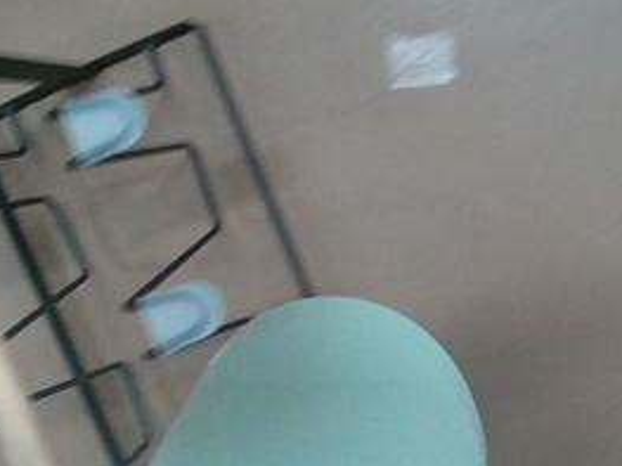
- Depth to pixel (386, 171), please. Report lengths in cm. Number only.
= 43.3
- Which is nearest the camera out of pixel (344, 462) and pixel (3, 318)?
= pixel (344, 462)
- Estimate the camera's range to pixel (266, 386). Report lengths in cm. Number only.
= 15.8
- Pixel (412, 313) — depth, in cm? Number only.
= 43.8
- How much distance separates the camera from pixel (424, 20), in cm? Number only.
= 42.1
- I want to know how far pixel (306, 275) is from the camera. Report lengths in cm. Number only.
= 44.7
